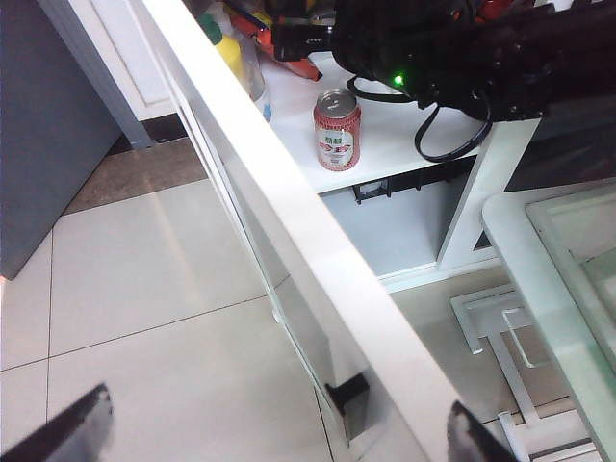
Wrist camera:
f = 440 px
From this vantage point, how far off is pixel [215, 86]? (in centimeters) ~19.2 centimeters
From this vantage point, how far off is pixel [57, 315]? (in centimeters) ~116.1 centimeters
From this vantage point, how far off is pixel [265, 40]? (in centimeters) ~66.3 centimeters
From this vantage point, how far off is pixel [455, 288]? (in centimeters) ~111.3 centimeters
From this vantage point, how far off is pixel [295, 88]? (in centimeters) ~81.4 centimeters
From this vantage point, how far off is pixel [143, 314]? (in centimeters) ~114.2 centimeters
